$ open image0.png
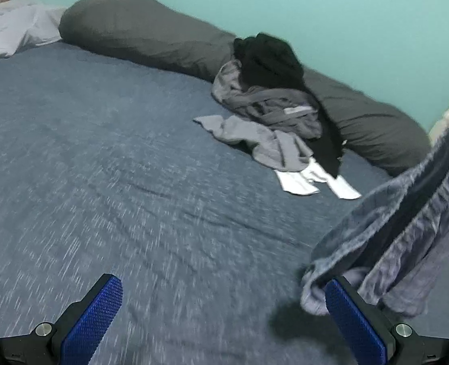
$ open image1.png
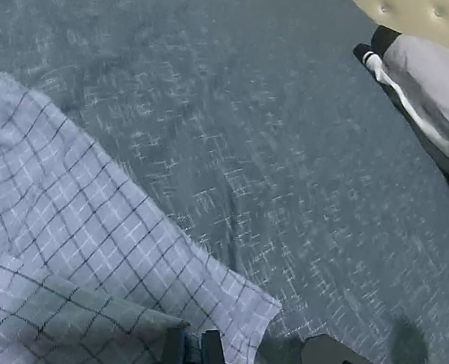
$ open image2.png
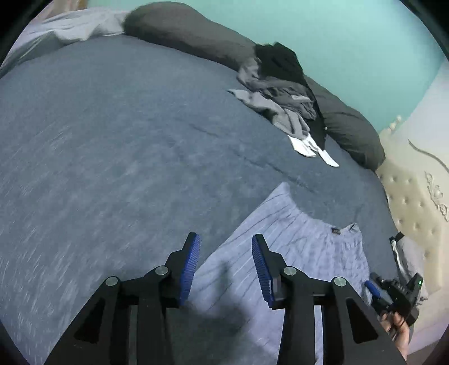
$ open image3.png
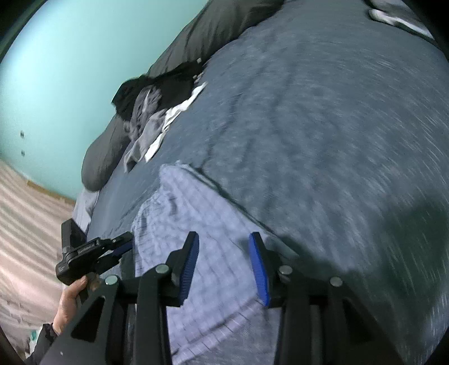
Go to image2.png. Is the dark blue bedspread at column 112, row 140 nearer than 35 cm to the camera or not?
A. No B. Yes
B.
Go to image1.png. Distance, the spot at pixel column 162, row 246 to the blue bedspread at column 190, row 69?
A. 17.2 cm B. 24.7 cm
A.
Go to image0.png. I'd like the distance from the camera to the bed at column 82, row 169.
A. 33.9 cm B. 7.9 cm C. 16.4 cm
A.
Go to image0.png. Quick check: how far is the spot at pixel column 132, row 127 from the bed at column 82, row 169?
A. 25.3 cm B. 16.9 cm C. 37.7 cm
B.
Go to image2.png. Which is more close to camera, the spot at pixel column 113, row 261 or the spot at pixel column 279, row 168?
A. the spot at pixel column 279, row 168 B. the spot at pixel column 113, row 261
B.
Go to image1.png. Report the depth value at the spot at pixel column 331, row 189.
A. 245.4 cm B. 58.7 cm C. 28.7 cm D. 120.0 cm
C.
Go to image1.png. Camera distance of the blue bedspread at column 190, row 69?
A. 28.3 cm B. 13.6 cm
A.
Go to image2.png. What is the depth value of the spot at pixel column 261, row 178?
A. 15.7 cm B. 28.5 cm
B.
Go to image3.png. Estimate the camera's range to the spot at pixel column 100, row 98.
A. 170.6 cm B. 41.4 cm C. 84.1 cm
C.
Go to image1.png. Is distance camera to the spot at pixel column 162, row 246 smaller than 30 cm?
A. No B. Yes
B.
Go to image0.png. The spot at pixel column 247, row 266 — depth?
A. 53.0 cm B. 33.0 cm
B.
